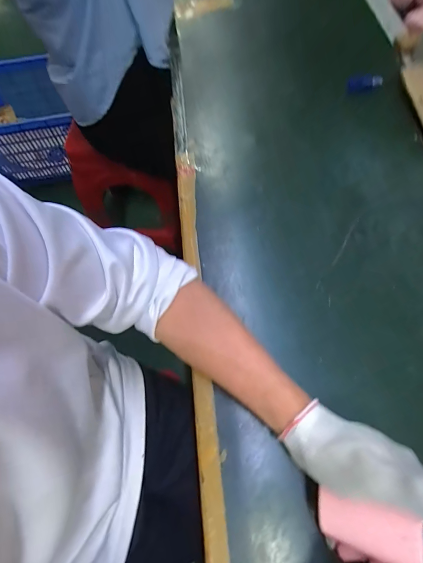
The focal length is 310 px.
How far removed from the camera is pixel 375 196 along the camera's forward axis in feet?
1.339

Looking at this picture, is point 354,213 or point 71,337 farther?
point 354,213

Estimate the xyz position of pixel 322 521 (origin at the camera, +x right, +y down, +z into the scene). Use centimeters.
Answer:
(8.8, 18.9, 24.5)

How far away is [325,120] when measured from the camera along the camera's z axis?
0.479m

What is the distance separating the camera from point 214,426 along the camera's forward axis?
1.042ft

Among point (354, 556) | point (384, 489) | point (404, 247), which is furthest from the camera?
point (404, 247)

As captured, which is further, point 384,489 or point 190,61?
point 190,61

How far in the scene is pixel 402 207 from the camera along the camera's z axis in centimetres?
40.0

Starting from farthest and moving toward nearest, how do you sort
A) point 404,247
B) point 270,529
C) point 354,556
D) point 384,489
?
1. point 404,247
2. point 270,529
3. point 354,556
4. point 384,489

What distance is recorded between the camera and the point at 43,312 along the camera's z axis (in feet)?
0.755

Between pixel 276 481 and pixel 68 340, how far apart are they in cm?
23.0

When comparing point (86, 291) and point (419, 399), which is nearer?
point (86, 291)

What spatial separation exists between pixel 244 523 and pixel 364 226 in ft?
1.146

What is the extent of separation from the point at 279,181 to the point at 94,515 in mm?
466

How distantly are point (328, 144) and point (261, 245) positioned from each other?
19.6cm

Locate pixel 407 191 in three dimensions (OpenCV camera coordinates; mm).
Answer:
(258, -119, 408)

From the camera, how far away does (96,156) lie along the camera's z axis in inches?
32.42

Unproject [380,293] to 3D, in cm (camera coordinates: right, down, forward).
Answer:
(19.5, 1.3, 35.8)

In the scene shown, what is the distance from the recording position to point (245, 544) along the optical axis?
0.902 ft

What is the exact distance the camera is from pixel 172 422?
418mm

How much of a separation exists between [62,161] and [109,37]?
3.121 ft

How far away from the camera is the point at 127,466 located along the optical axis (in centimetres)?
38.1

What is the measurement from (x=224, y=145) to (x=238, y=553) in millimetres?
471
